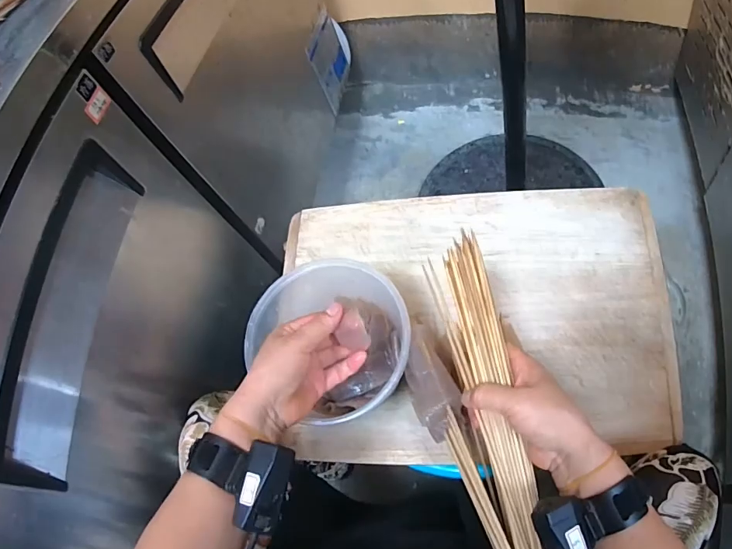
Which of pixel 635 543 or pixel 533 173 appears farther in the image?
pixel 533 173

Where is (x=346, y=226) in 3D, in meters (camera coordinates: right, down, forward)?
(-0.027, -0.064, 0.642)

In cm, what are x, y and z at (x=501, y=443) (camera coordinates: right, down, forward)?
(11.0, 13.8, 36.4)

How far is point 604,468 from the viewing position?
304mm

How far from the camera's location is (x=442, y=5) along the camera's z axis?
947 millimetres

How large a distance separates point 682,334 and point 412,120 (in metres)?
0.836

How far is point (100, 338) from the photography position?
1.408 feet

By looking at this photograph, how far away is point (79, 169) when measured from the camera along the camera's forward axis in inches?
15.03

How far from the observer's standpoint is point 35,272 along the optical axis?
1.115ft

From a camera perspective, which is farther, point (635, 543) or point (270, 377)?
point (270, 377)

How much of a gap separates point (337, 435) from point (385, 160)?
2.605 feet

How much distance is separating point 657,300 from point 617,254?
2.98 inches

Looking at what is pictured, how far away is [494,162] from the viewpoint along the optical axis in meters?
1.030

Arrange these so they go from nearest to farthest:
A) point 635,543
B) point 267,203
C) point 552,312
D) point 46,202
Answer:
1. point 635,543
2. point 46,202
3. point 552,312
4. point 267,203

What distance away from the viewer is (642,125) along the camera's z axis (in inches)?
41.45

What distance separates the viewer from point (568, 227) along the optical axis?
0.563 meters

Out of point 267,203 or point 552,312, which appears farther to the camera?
point 267,203

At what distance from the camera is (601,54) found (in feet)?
3.235

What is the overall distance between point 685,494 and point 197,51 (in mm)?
712

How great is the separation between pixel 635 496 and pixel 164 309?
51.9 centimetres

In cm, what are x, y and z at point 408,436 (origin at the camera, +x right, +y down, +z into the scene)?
(4.6, 18.0, 51.0)

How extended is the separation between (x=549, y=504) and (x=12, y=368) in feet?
1.445

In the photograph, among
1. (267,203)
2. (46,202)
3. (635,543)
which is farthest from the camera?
(267,203)
